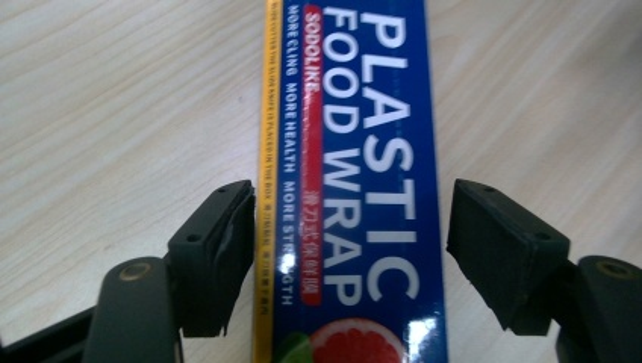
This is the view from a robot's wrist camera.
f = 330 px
real distance the spot at 358,82 to the spot at 20,294 = 0.149 meters.
farther object (the spot at 81,97 | the spot at 224,232) = The spot at 81,97.
3D dist the spot at 224,232 to the spot at 535,179 = 0.152 meters.
more remote of the spot at 535,179 and the spot at 24,82 = The spot at 535,179.
